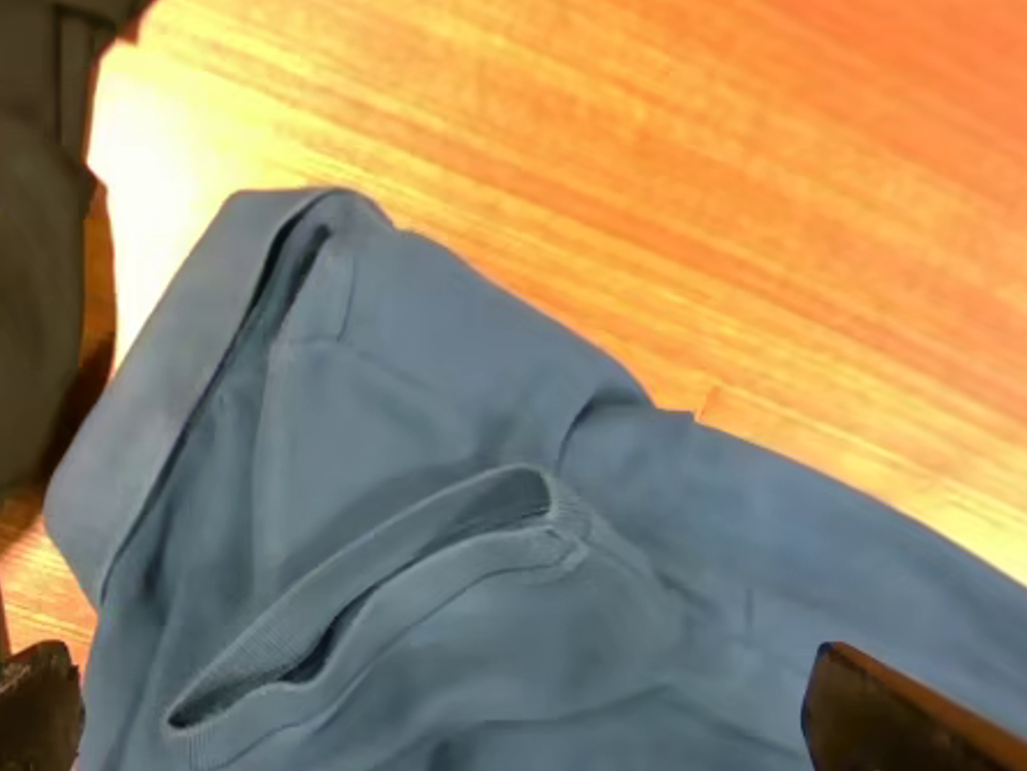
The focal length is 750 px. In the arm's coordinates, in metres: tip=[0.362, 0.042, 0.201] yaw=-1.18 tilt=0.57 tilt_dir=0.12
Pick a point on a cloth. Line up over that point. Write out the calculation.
Cloth: pixel (379, 462)
Spot straight below the gripper: (358, 549)
Gap right in the image ≈ 0.007 m
Gap up in the image ≈ 0.034 m
Image right, in the arm's axes = (cos(yaw), sin(yaw)) = (cos(-1.18), sin(-1.18)) = (0.381, -0.925)
Image up, in the arm's axes = (-sin(yaw), cos(yaw)) = (0.925, 0.381)
Move = gap right × image right + gap up × image up = 0.007 × (0.381, -0.925) + 0.034 × (0.925, 0.381) = (0.034, 0.006) m
Goal = tip + move = (0.362, 0.042) + (0.034, 0.006) = (0.396, 0.048) m
Length of the move = √(0.034² + 0.006²) = 0.035 m
Lined up before the move (within 0.02 m)? 0.035 ≥ 0.02, so no
